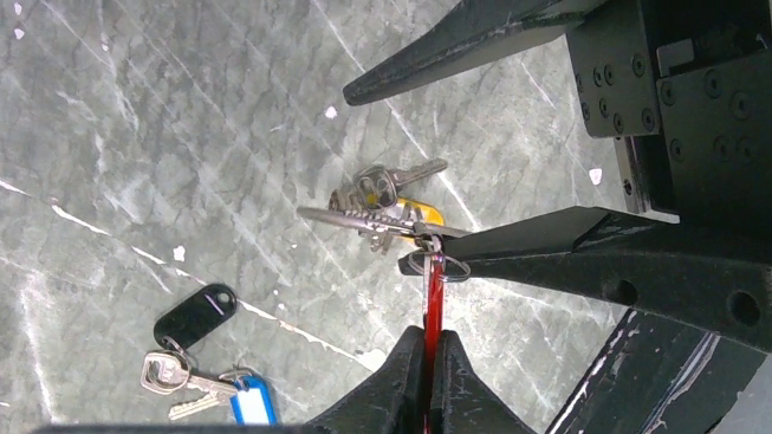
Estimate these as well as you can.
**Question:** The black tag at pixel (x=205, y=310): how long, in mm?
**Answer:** around 49 mm

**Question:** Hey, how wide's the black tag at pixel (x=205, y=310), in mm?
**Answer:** around 22 mm

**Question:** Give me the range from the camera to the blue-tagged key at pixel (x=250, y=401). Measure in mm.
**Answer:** around 295 mm

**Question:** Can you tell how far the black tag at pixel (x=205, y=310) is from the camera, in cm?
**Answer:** around 28 cm

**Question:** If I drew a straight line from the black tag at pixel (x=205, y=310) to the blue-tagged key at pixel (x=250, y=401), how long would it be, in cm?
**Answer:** around 6 cm

